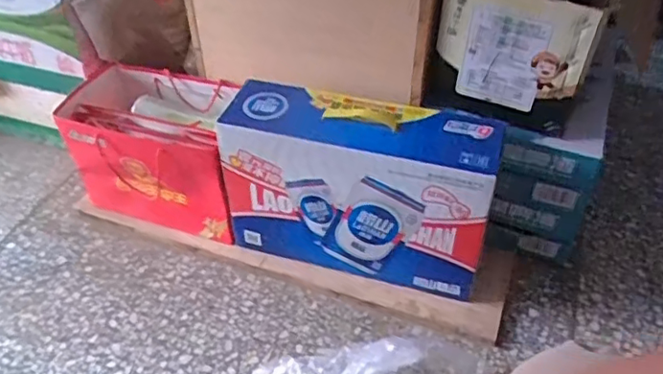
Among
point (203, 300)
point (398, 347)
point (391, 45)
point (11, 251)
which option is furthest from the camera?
point (11, 251)

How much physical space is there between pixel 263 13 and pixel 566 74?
502 mm

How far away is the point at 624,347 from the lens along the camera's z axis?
917 millimetres

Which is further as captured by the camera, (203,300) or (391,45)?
(203,300)

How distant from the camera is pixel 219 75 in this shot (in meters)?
1.108

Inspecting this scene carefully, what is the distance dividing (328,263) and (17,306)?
0.537 metres

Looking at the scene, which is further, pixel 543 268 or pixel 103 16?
pixel 103 16

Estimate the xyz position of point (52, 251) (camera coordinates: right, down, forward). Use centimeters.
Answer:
(-52.5, 12.2, 110.6)

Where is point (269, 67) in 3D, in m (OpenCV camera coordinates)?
(-0.113, -0.218, 1.076)

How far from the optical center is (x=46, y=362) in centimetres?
92.5

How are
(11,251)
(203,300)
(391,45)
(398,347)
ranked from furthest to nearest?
(11,251) > (203,300) > (391,45) > (398,347)

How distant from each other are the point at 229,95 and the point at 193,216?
0.232 meters

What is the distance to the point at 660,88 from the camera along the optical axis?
147.2 cm

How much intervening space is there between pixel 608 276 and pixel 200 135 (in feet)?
2.418

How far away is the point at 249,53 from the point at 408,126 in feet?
1.194

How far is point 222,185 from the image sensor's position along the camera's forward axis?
3.216 ft

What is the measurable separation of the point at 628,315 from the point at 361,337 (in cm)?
43.1

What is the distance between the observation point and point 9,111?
132.5 cm

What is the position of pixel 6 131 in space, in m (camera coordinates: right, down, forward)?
(-0.776, -0.131, 1.404)

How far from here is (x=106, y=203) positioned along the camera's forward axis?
3.700 ft

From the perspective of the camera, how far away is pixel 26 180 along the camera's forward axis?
4.133 feet

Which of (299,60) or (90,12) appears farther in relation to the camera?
(90,12)

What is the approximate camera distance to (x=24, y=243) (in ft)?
3.688
